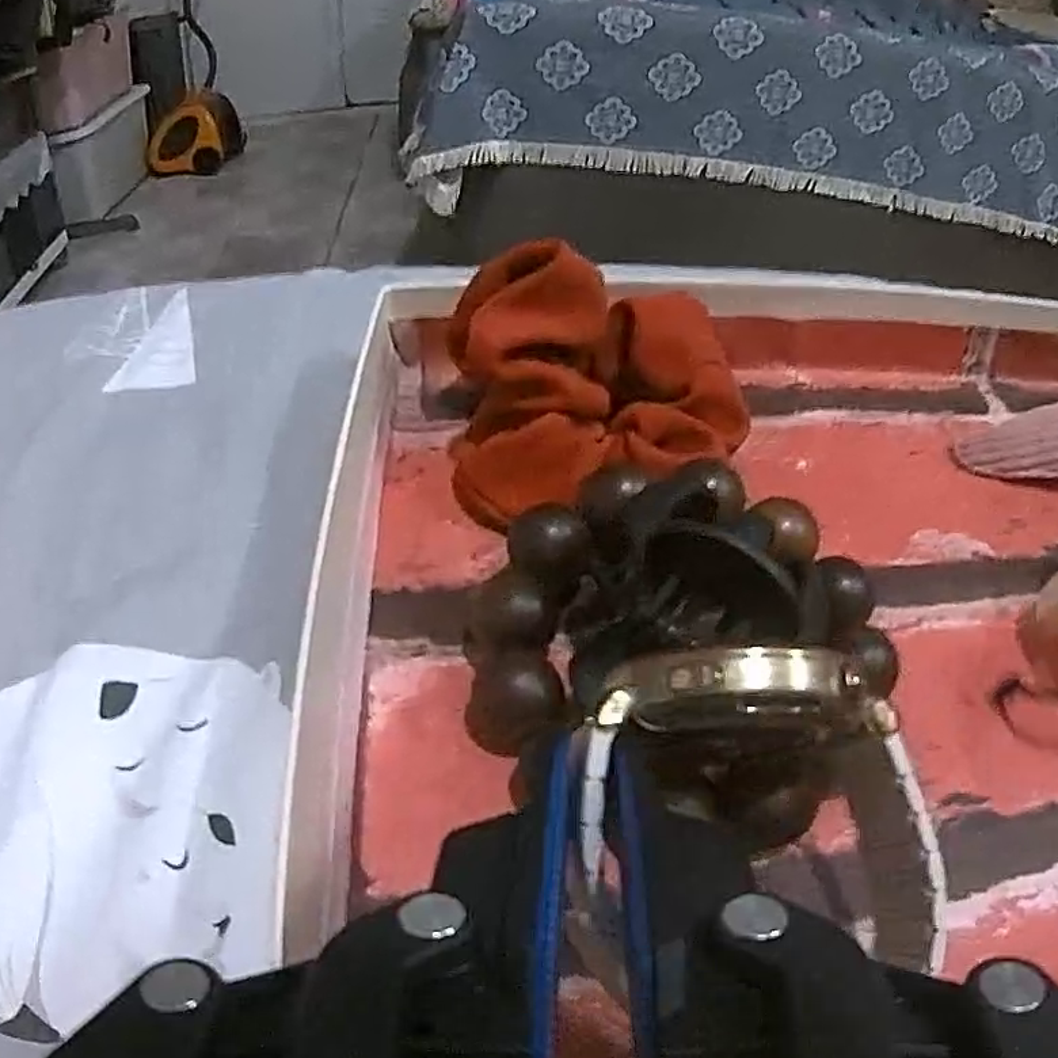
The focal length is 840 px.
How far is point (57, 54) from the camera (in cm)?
177.9
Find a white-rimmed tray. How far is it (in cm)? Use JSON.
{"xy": [327, 598], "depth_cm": 16.1}
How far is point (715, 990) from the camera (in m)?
0.068
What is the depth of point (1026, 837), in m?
0.156
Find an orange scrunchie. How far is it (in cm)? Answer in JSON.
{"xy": [585, 392], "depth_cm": 21.0}
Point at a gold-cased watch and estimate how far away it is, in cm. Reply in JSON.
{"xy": [750, 689], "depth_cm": 12.2}
